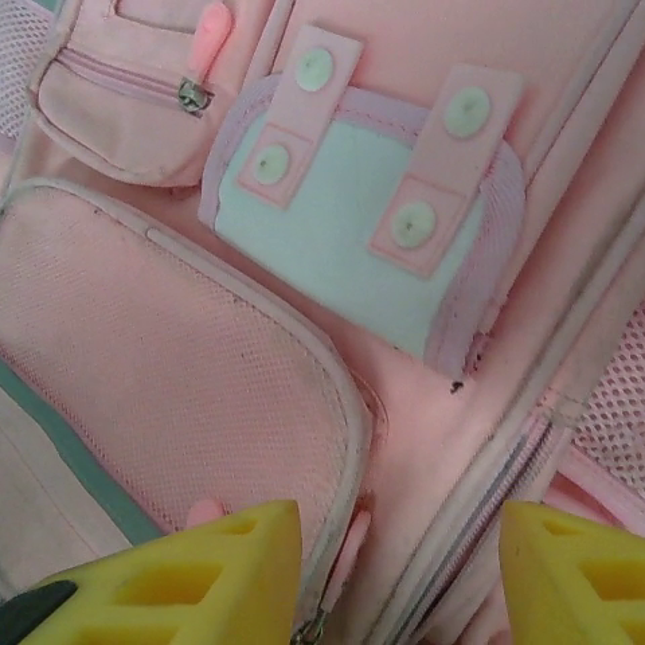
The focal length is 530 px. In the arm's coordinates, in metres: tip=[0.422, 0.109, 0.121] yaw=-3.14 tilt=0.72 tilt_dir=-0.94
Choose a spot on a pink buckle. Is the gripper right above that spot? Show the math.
Pink buckle: pixel (321, 63)
Spot straight below the gripper: (495, 480)
Error right in the image ≈ -0.050 m
Error up in the image ≈ 0.128 m
Image right, in the arm's axes = (cos(yaw), sin(yaw)) = (cos(-3.14), sin(-3.14)) = (-1.000, -0.002)
Image up, in the arm's axes = (-sin(yaw), cos(yaw)) = (0.002, -1.000)
Move = error right × image right + error up × image up = -0.050 × (-1.000, -0.002) + 0.128 × (0.002, -1.000) = (0.050, -0.128) m
Target = tip + move = (0.422, 0.109) + (0.050, -0.128) = (0.472, -0.019) m
Length of the move = √(0.050² + (-0.128)²) = 0.137 m
Lined up (within 0.02 m)? 0.137 ≥ 0.02, so no
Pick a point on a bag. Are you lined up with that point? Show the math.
Bag: pixel (346, 292)
Spot straight below the gripper: (495, 480)
Error right in the image ≈ -0.039 m
Error up in the image ≈ 0.052 m
Image right, in the arm's axes = (cos(yaw), sin(yaw)) = (cos(-3.14), sin(-3.14)) = (-1.000, -0.002)
Image up, in the arm's axes = (-sin(yaw), cos(yaw)) = (0.002, -1.000)
Move = error right × image right + error up × image up = -0.039 × (-1.000, -0.002) + 0.052 × (0.002, -1.000) = (0.039, -0.052) m
Target = tip + move = (0.422, 0.109) + (0.039, -0.052) = (0.461, 0.057) m
Length of the move = √(0.039² + (-0.052)²) = 0.065 m
Lined up (within 0.02 m)? 0.065 ≥ 0.02, so no
